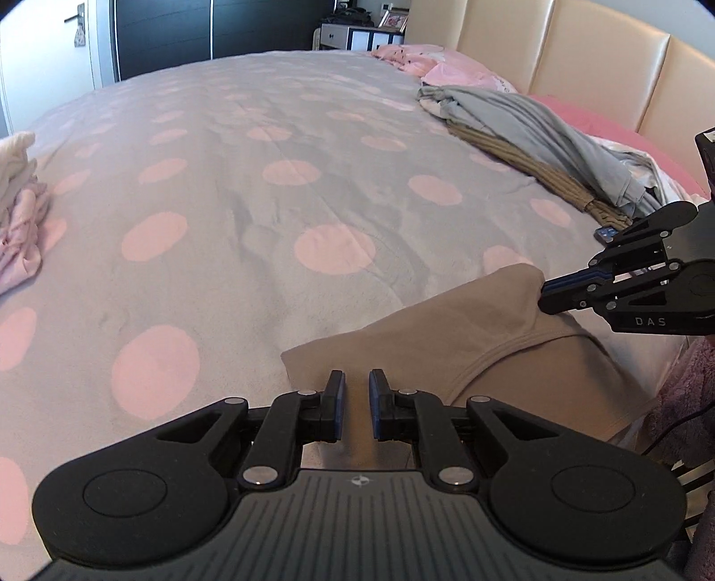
distance the spot at [473, 254] to the folded tan garment near [487, 340] (cm): 14
distance the bed near [268, 201] to the spot at [196, 51] (cm): 233
distance the spot at [532, 55] to the spot at [231, 524] (cm): 148
distance the spot at [601, 200] to the spot at [323, 427] (cm): 60
the folded tan garment near [487, 340] to the spot at [231, 524] depth separation (cm): 15
deeper object, the spot at [473, 254] vs the spot at [601, 200]: spot at [601, 200]
depth of the bed near [268, 201] (cm): 34
estimated depth of the spot at [304, 106] (cm): 60
